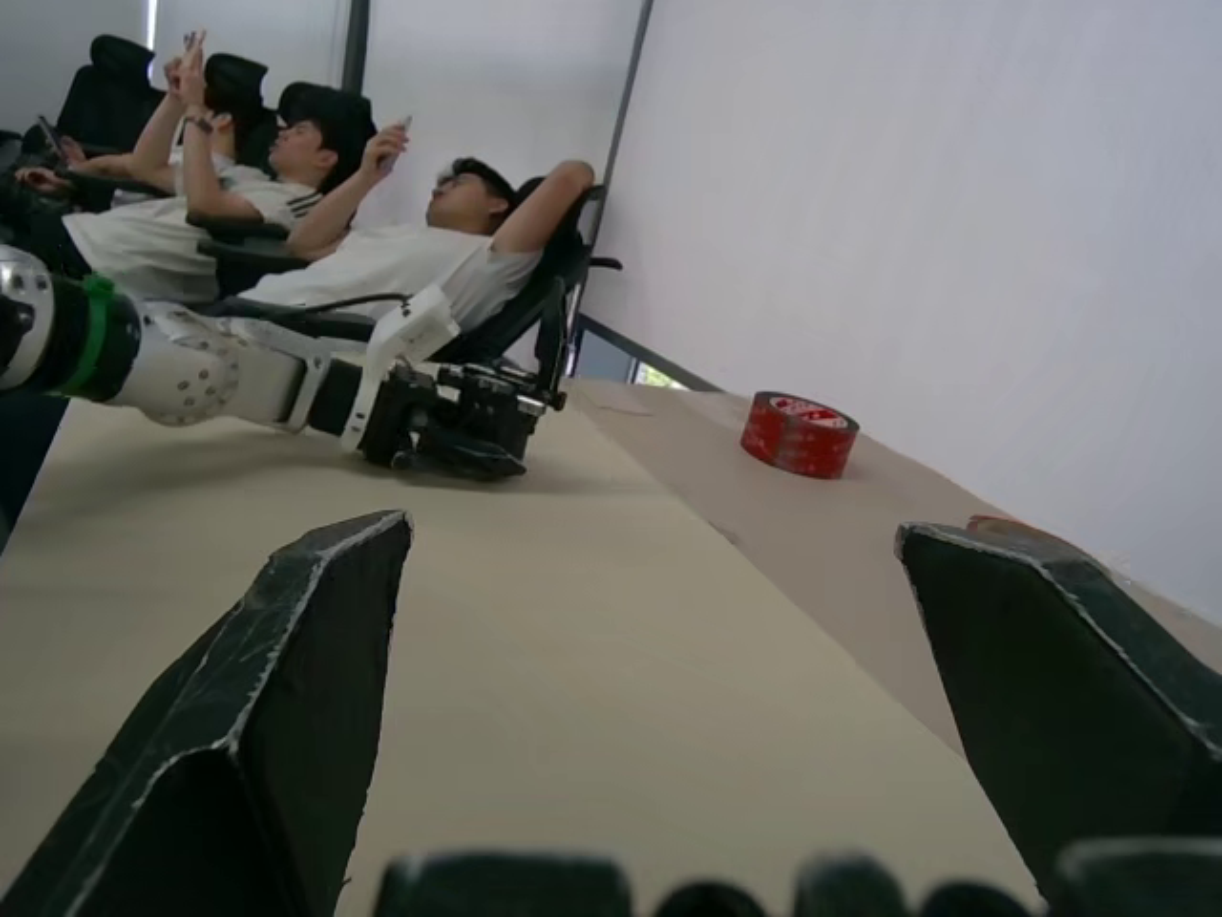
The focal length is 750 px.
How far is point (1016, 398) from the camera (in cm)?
88.8
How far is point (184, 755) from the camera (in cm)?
5.7
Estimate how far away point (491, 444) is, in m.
0.51
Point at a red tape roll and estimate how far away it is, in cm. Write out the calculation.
Pixel: (800, 432)
Endpoints: (748, 419), (847, 452)
Size in pixels = sqrt((847 - 748)^2 + (452 - 419)^2) = 104 px
True size ≈ 9.9 cm
Distance from the camera = focal length * true size / size in pixels = 750 * 9.9 / 104 = 71.4 cm
